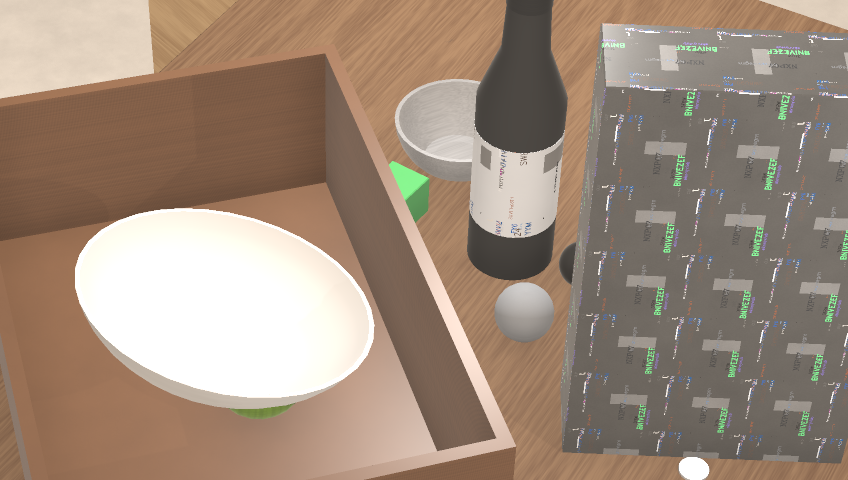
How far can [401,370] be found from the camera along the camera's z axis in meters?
1.30

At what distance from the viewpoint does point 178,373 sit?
3.841ft

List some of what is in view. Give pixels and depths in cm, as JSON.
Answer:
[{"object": "coin", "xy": [693, 469], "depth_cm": 124.4}, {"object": "bowl", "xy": [223, 307], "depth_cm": 123.5}]

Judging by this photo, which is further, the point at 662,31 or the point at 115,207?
the point at 115,207

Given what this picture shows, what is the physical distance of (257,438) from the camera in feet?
4.10

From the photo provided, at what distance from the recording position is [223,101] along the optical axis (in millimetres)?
1354

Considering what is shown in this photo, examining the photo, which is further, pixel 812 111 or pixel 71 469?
pixel 71 469

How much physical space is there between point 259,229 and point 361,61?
0.32 m

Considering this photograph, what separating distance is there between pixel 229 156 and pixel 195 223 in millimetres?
149

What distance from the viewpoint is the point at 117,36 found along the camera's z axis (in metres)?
3.01

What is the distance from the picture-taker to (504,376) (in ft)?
4.27

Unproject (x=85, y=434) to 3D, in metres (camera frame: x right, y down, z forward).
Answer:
(-0.213, 0.123, 1.249)

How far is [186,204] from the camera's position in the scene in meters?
1.41

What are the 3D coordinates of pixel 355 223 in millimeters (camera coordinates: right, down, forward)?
(-47, -11, 1360)

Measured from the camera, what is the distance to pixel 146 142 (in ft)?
4.46

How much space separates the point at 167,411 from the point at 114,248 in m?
0.12

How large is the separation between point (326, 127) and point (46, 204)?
20.1 centimetres
